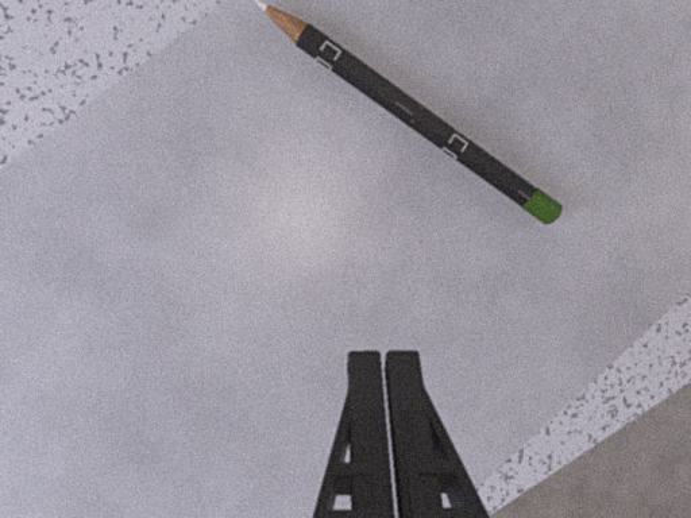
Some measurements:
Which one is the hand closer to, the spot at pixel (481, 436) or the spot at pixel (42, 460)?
The spot at pixel (481, 436)
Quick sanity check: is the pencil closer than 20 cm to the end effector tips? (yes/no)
Yes
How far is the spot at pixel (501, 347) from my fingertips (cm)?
11.3 cm
